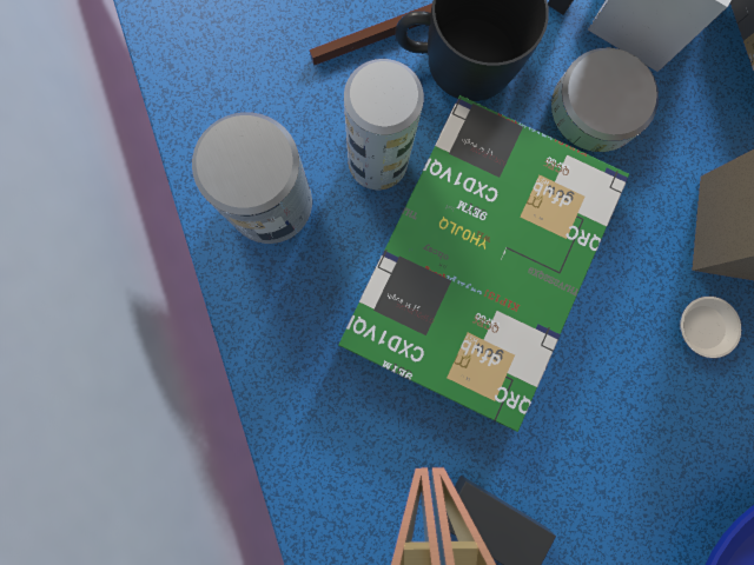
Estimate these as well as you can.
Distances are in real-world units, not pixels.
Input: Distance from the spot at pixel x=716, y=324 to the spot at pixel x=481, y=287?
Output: 22.0 centimeters
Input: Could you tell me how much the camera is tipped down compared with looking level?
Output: 83 degrees
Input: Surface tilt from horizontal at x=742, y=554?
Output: 1 degree
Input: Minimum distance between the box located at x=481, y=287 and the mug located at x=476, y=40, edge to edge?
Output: 1.1 centimeters
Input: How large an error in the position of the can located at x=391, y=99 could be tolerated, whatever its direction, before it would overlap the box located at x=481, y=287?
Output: 1.5 centimeters
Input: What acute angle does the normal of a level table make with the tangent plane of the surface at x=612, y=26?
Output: 0 degrees
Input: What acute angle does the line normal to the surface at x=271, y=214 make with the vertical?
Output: 89 degrees
